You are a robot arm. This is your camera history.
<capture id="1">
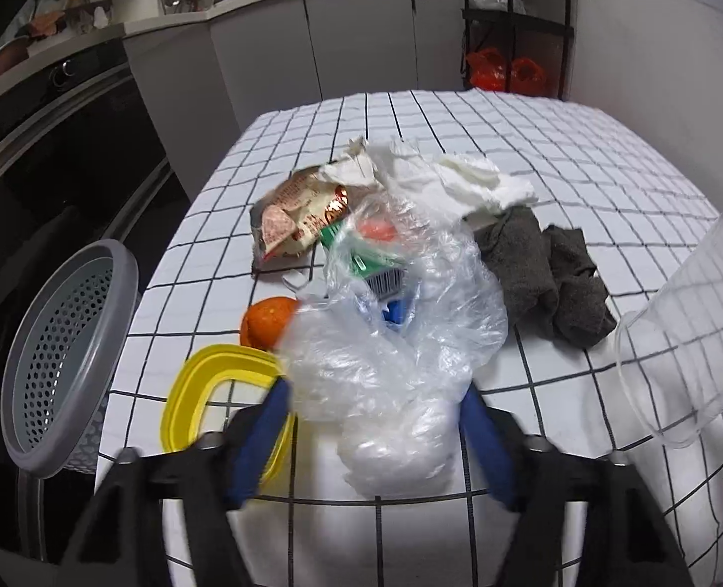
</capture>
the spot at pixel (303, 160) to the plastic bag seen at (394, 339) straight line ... 255 millimeters
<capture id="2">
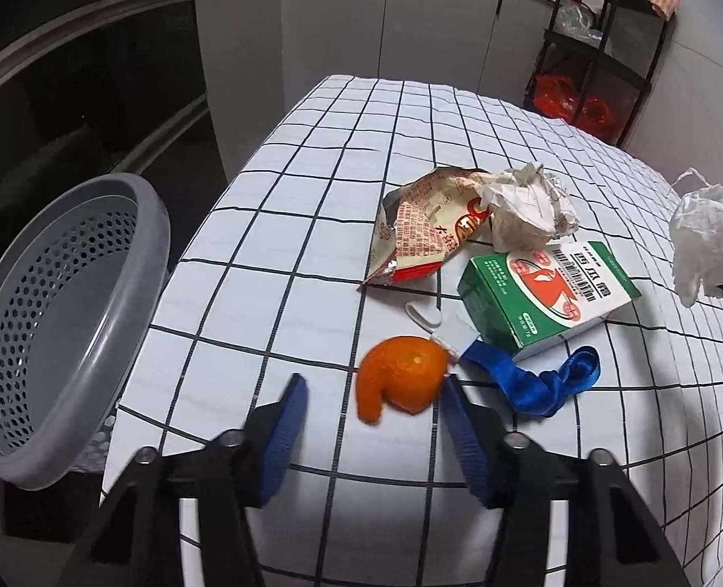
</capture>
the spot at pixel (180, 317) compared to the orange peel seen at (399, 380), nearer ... The orange peel seen at (399, 380)
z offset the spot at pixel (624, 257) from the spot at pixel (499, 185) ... 54 millimeters
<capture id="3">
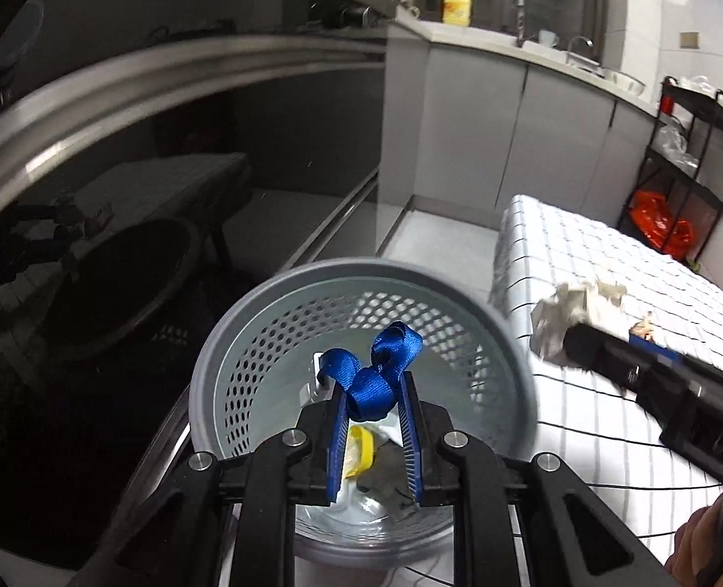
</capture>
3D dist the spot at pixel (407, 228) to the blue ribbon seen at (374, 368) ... 1114 millimeters
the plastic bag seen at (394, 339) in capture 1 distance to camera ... 116 millimeters
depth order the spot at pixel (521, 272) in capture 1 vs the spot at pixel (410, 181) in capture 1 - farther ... The spot at pixel (410, 181) in capture 1
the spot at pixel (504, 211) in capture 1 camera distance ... 158 millimeters
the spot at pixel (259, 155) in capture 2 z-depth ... 228 millimeters
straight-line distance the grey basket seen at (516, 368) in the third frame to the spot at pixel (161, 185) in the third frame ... 308 millimeters
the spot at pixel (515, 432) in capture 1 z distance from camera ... 77 millimeters
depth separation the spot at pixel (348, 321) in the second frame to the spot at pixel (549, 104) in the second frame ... 480 millimeters
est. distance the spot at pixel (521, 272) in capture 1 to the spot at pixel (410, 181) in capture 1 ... 74 millimeters
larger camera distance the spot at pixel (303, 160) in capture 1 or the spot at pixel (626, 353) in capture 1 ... The spot at pixel (303, 160) in capture 1
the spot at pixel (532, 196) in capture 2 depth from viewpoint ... 123 millimeters
